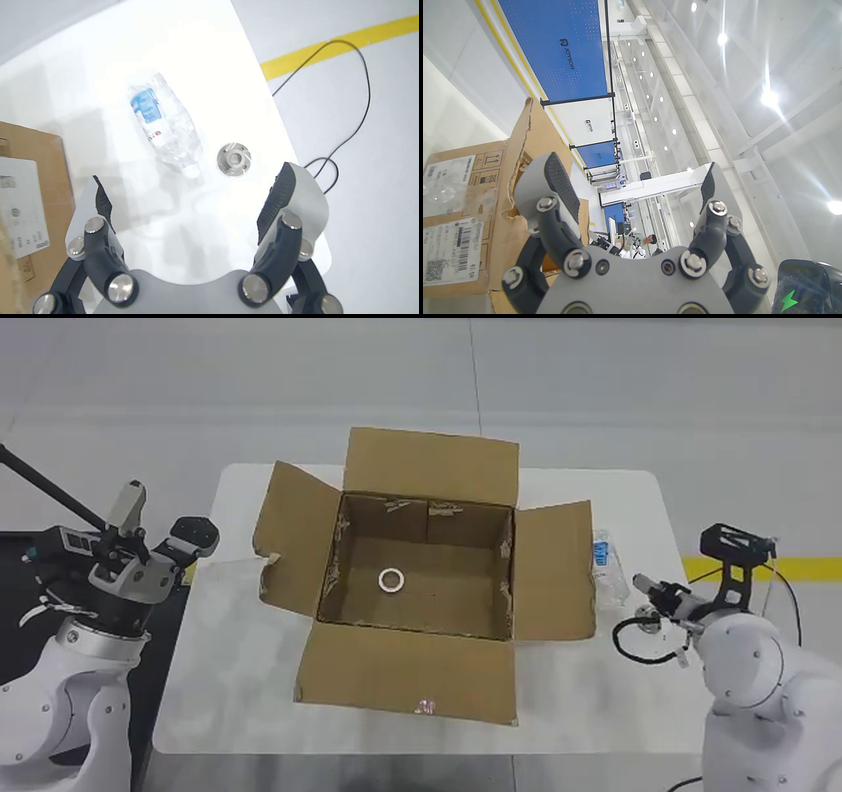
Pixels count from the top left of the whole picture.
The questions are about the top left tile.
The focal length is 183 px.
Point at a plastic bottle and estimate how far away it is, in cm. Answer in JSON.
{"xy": [164, 127], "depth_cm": 27.5}
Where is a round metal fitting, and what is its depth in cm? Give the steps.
Location: (233, 158)
Opposite edges: (216, 159), (251, 159)
Span in pixels = 251 - 216 = 35 px
Actual span ≈ 5.7 cm
Depth = focal length × actual span / span in pixels = 183 × 5.7 / 35 = 29.8 cm
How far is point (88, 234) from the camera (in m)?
0.079
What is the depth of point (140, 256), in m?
0.320
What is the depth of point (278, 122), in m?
0.307
